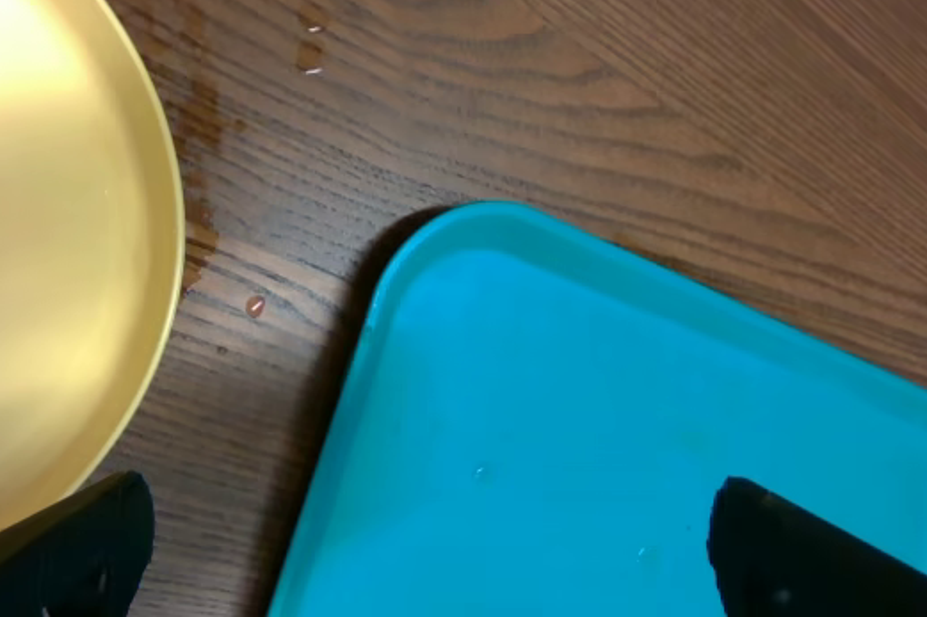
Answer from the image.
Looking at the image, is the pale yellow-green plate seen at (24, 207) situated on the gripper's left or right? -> Left
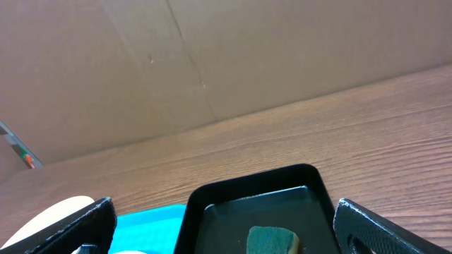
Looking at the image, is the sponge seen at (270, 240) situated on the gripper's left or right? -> Right
